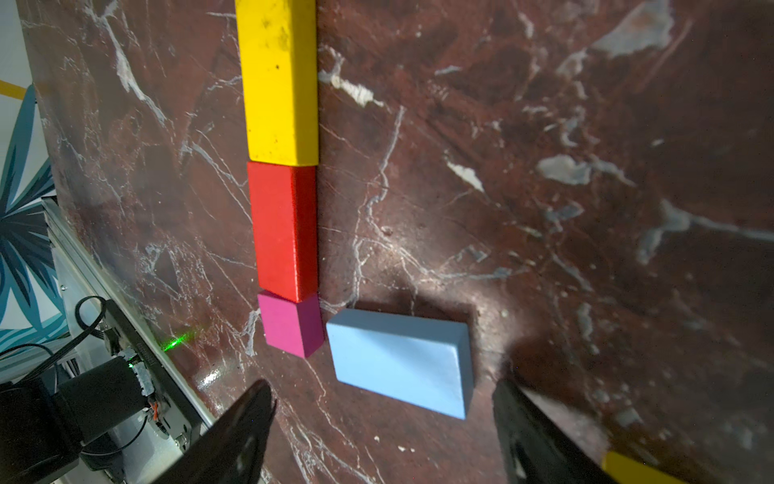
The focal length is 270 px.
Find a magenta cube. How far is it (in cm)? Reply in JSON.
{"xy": [288, 323], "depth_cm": 13.7}
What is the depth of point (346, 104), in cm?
10.8
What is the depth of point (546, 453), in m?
0.066
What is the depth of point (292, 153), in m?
0.109
